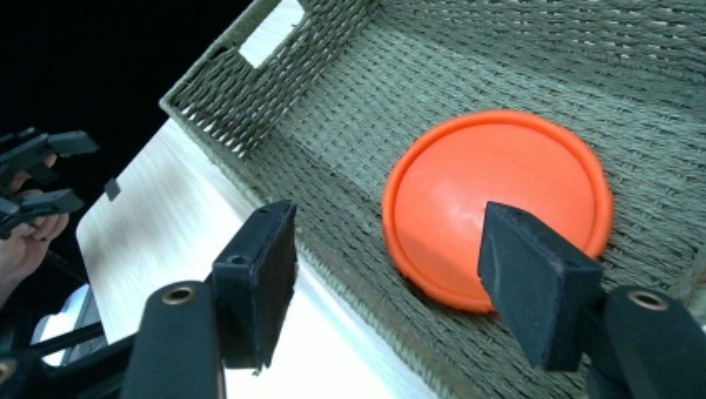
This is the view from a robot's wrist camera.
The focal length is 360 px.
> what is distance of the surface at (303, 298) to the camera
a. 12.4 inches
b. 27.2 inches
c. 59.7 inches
a
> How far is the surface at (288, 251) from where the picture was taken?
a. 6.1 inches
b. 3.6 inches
b
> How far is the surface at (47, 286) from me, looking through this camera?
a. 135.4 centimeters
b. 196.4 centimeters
a
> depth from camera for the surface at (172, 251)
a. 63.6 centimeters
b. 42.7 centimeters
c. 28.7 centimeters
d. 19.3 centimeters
b
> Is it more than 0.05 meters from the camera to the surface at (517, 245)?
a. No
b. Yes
b
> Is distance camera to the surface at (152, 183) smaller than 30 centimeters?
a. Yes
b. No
b
